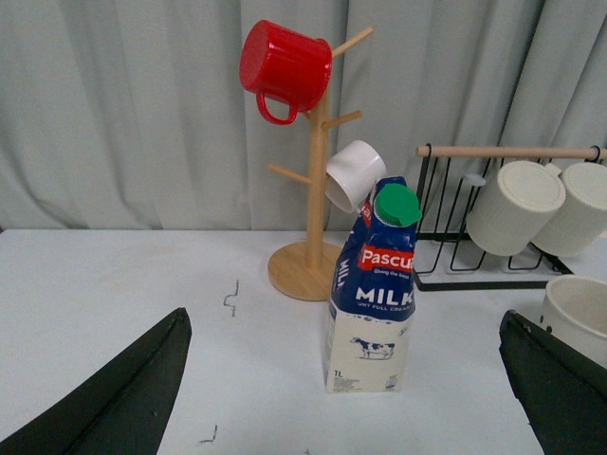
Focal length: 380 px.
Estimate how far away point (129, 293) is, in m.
0.493
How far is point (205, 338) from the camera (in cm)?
42.8
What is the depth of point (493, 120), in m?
0.534
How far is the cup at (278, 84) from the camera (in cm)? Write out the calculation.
Real size ≈ 8.5 cm
Edge pixels: (267, 119), (296, 32)
Size in the image = √((296 − 267)² + (119 − 32)²) = 92 px
Depth = focal length × real size ÷ size in the image = 380 × 8.5 ÷ 92 = 35.1 cm
